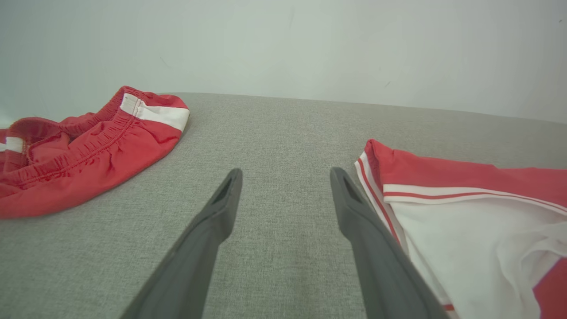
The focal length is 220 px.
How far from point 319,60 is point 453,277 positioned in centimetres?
51.0

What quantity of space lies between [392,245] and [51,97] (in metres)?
0.901

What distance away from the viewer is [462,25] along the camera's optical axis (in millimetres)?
467

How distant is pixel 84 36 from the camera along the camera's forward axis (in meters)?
0.496

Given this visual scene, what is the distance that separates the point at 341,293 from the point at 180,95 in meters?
0.425

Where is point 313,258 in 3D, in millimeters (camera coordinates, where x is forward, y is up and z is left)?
(161, -69, -23)

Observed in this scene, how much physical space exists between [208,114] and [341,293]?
0.295 meters

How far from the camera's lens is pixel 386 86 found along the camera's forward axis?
0.557m

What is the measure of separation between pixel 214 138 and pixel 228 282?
0.177 metres

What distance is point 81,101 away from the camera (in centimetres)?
59.0

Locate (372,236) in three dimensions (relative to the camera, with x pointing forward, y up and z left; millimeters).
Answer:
(70, -23, -30)

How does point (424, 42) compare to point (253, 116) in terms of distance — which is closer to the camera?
point (253, 116)

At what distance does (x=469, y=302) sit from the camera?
13.6 centimetres

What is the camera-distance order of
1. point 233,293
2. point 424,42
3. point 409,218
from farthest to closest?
point 424,42
point 409,218
point 233,293

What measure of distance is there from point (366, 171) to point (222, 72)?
1.573 feet

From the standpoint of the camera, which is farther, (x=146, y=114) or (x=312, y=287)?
(x=146, y=114)

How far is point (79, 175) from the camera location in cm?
19.8

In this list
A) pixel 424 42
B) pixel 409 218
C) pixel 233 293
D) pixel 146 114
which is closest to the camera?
pixel 233 293

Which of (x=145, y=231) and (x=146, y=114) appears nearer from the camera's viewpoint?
(x=145, y=231)

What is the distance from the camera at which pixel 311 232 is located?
175mm

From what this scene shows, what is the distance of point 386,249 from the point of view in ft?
0.212

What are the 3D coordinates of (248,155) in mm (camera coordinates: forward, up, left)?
(244, 14, 40)

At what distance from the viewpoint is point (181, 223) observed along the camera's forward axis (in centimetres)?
17.9
